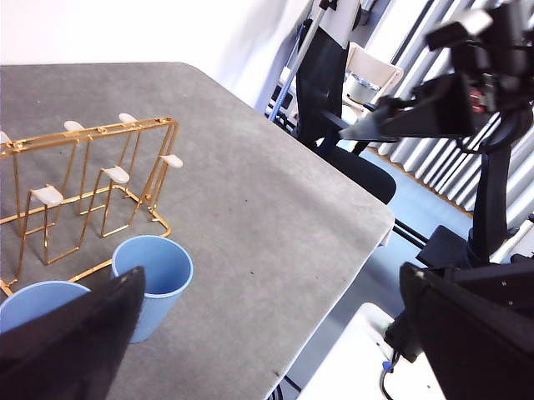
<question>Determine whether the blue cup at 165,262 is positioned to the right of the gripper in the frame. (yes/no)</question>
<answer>no</answer>
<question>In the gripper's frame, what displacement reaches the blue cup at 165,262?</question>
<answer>12.7 cm left; 15.3 cm down; 27.8 cm forward</answer>
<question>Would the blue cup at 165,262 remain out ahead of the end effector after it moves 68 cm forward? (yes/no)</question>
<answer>no</answer>
